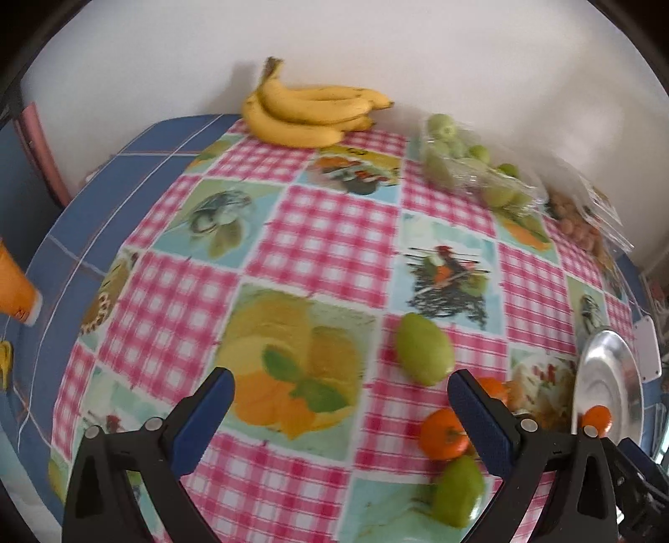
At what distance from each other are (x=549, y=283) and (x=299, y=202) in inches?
12.49

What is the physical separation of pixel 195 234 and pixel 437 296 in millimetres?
246

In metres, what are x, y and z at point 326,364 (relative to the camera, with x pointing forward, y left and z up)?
(0.184, 0.009, -0.052)

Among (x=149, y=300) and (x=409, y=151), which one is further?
(x=409, y=151)

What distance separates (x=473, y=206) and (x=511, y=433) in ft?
0.984

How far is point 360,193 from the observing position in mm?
273

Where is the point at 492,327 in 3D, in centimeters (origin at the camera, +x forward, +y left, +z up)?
(20.9, -14.4, -3.2)

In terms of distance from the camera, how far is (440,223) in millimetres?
262

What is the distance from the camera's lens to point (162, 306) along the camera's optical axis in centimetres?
19.1

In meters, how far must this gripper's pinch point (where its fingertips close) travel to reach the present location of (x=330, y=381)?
0.056

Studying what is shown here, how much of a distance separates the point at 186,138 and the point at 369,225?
1.245 feet

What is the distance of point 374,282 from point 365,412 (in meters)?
0.108

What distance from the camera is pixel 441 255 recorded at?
242mm

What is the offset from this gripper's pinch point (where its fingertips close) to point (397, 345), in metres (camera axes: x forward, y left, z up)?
(0.043, -0.041, -0.001)

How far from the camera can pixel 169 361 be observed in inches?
6.69

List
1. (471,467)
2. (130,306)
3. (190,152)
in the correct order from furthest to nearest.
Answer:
(190,152) → (130,306) → (471,467)

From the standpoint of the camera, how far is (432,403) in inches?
6.86

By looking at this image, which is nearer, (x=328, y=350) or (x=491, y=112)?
(x=328, y=350)

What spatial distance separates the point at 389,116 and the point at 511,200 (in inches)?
9.24

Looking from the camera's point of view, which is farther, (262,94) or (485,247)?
(262,94)

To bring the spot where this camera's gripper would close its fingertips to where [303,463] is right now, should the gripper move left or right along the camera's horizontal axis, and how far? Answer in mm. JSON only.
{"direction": "left", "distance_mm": 24}

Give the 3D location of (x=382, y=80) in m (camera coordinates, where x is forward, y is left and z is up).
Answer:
(0.292, -0.067, 0.331)

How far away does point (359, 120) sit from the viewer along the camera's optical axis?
12.40 inches

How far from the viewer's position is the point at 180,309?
192mm

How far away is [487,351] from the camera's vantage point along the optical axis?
0.197 metres

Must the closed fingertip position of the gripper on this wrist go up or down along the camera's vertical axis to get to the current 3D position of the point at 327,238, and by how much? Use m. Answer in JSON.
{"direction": "up", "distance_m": 0.087}

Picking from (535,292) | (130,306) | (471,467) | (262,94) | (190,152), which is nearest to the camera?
(471,467)
